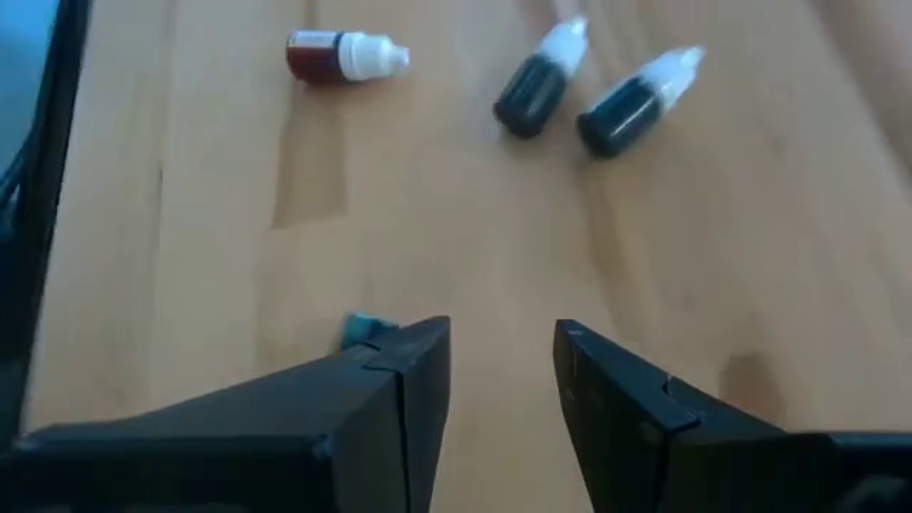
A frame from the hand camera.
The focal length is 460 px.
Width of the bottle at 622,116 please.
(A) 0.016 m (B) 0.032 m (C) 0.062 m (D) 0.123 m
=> (A) 0.016 m
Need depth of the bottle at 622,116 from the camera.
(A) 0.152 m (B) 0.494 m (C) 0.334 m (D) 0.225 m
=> (A) 0.152 m
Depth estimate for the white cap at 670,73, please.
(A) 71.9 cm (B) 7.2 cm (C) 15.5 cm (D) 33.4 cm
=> (C) 15.5 cm
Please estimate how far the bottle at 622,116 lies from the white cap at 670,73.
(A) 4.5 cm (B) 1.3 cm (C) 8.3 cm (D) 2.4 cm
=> (D) 2.4 cm
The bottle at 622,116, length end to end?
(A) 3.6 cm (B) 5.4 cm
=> (B) 5.4 cm
